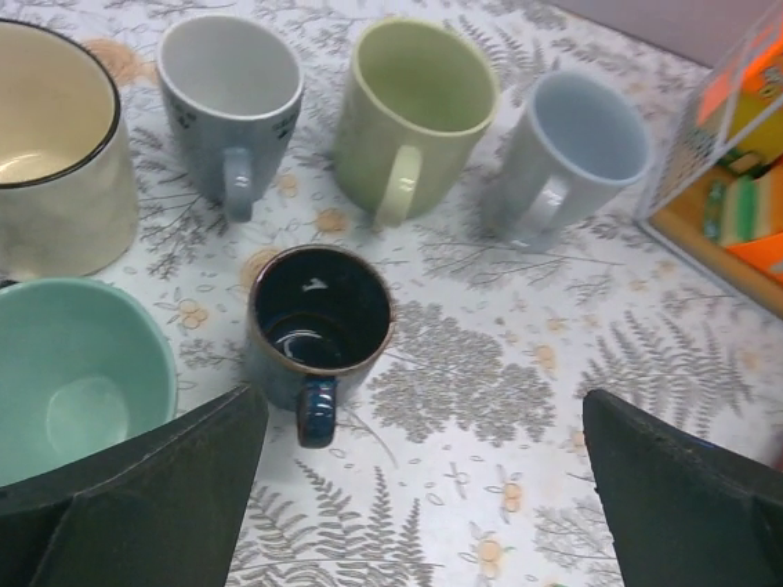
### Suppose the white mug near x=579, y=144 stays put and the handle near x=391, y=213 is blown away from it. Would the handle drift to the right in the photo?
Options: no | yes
no

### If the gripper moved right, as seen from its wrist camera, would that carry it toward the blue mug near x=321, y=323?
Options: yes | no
no

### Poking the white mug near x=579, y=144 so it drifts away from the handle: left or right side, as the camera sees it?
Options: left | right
left

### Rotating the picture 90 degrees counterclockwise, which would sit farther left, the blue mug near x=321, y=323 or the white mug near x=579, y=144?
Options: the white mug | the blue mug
the white mug

